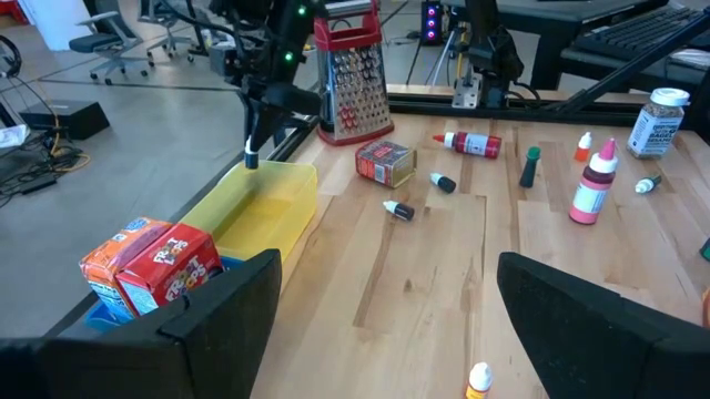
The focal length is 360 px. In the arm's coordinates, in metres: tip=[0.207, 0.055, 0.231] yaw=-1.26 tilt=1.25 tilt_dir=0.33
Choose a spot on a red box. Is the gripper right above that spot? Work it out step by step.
Red box: pixel (173, 266)
Going straight down, the gripper lands: below the image
Error right in the image ≈ -0.179 m
Error up in the image ≈ 0.131 m
Image right, in the arm's axes = (cos(yaw), sin(yaw)) = (cos(-1.26), sin(-1.26)) = (0.306, -0.952)
Image up, in the arm's axes = (-sin(yaw), cos(yaw)) = (0.952, 0.306)
Move = error right * image right + error up * image up = -0.179 * (0.306, -0.952) + 0.131 * (0.952, 0.306) = (0.070, 0.210) m
Target = tip + move = (0.207, 0.055) + (0.070, 0.210) = (0.277, 0.265) m
Length of the move = sqrt(0.070^2 + 0.210^2) = 0.221 m
Lined up (within 0.02 m)? 0.221 >= 0.02, so no
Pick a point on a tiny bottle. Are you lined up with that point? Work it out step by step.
Tiny bottle: pixel (600, 172)
Going straight down, the gripper lands: below the image
Error right in the image ≈ 0.242 m
Error up in the image ≈ 0.251 m
Image right, in the arm's axes = (cos(yaw), sin(yaw)) = (cos(-1.26), sin(-1.26)) = (0.306, -0.952)
Image up, in the arm's axes = (-sin(yaw), cos(yaw)) = (0.952, 0.306)
Move = error right * image right + error up * image up = 0.242 * (0.306, -0.952) + 0.251 * (0.952, 0.306) = (0.313, -0.154) m
Target = tip + move = (0.207, 0.055) + (0.313, -0.154) = (0.520, -0.099) m
Length of the move = sqrt(0.313^2 + (-0.154)^2) = 0.349 m
Lined up (within 0.02 m)? 0.349 >= 0.02, so no
